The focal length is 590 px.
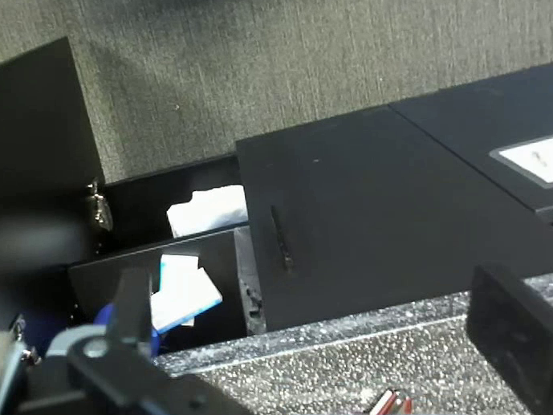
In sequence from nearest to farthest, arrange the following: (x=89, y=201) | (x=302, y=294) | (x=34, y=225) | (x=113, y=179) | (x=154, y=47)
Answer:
1. (x=302, y=294)
2. (x=34, y=225)
3. (x=89, y=201)
4. (x=154, y=47)
5. (x=113, y=179)

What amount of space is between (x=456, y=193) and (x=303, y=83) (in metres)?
0.589

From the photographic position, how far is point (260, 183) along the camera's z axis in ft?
3.257

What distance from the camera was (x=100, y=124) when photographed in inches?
50.63

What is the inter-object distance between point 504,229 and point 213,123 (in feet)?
2.541

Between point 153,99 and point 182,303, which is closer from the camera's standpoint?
point 182,303

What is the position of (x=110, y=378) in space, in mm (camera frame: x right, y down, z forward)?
(-29, 30, 100)

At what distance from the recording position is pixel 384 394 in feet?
1.788

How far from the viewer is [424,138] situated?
39.74 inches

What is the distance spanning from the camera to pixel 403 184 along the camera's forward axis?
2.808 feet

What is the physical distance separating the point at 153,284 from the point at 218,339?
135mm

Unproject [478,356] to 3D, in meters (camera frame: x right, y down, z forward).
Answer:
(0.176, 0.132, 0.537)

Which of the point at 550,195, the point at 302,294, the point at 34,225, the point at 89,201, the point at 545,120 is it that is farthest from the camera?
the point at 89,201

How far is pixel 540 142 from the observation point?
0.868 meters

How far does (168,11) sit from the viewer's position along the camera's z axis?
1219 millimetres

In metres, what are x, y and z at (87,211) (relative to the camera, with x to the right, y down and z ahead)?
(-0.355, 0.007, 1.077)

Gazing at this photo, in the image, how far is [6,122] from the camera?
755 millimetres

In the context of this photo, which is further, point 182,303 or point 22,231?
point 182,303

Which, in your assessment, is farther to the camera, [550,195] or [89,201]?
[89,201]

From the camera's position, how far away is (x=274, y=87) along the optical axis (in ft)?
4.237

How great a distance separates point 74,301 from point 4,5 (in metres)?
0.682

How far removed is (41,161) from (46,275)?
0.182 metres

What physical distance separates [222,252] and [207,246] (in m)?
0.025
